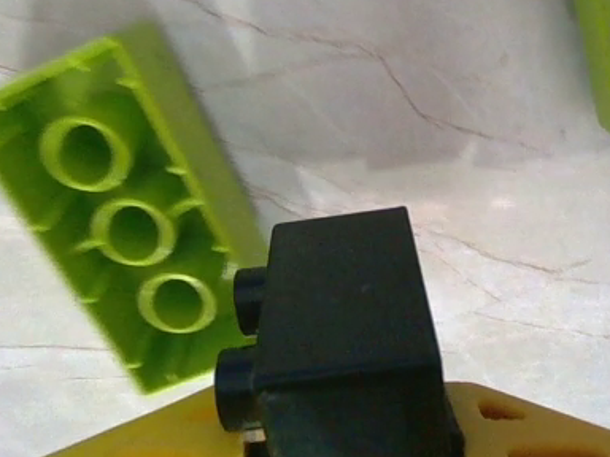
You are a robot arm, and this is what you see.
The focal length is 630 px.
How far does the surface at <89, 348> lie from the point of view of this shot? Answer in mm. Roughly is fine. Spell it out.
One hundred fifty-one millimetres.
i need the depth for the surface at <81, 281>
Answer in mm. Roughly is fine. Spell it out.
One hundred eighteen millimetres.
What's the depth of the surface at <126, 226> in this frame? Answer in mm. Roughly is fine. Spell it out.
One hundred seventeen millimetres.
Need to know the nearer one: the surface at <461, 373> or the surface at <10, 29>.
The surface at <10, 29>.
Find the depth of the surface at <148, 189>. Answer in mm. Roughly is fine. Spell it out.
One hundred twelve millimetres.
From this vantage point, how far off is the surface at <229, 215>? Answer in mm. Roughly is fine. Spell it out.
One hundred eighteen millimetres.
